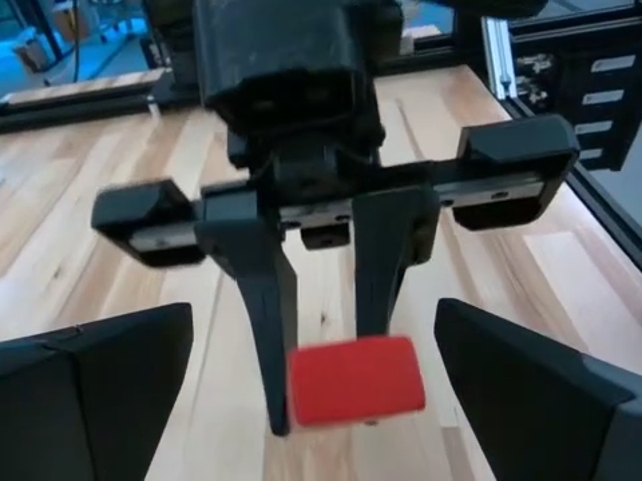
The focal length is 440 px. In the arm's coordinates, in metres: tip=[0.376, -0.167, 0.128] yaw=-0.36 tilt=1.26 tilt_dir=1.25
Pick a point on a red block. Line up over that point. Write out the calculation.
Red block: pixel (355, 378)
Spot straight below the gripper: below the image
Error right in the image: about 0.007 m
Error up in the image: about -0.025 m (as if seen from straight overhead; perspective puts the point's pixel above the landing spot)
Image right, in the arm's axes = (cos(yaw), sin(yaw)) = (cos(-0.36), sin(-0.36)) = (0.936, -0.352)
Image up, in the arm's axes = (-sin(yaw), cos(yaw)) = (0.352, 0.936)
Move = error right * image right + error up * image up = 0.007 * (0.936, -0.352) + (-0.025) * (0.352, 0.936) = (-0.002, -0.026) m
New position = tip + move = (0.376, -0.167) + (-0.002, -0.026) = (0.374, -0.193) m
Length of the move = sqrt((-0.002)^2 + (-0.026)^2) = 0.026 m
Already lined up (within 0.02 m)? 0.026 >= 0.02, so no
